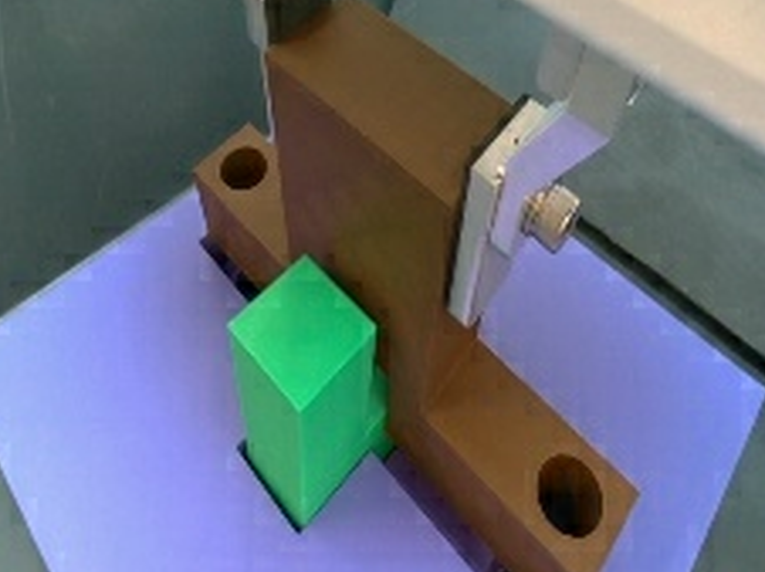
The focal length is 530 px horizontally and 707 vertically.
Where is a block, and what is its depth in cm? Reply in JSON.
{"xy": [302, 353], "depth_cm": 14.3}
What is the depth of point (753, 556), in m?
0.236
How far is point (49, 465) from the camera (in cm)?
17.9
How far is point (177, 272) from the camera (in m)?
0.227
